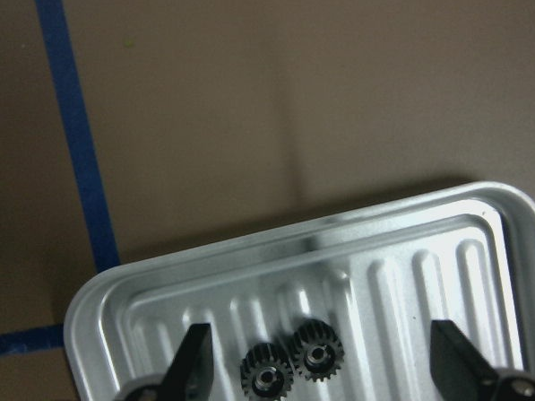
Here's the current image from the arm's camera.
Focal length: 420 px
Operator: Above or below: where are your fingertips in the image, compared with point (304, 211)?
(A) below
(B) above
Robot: (A) below
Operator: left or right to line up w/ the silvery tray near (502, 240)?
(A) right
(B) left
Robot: (A) right
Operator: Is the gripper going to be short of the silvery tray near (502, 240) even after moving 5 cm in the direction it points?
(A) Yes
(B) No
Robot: (B) No
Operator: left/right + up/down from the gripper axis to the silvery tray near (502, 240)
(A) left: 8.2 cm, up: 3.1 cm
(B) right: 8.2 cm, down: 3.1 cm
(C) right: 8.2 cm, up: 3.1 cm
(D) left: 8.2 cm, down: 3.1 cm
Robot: (C) right: 8.2 cm, up: 3.1 cm
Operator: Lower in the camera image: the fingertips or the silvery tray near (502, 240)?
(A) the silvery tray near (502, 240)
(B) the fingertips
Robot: (B) the fingertips
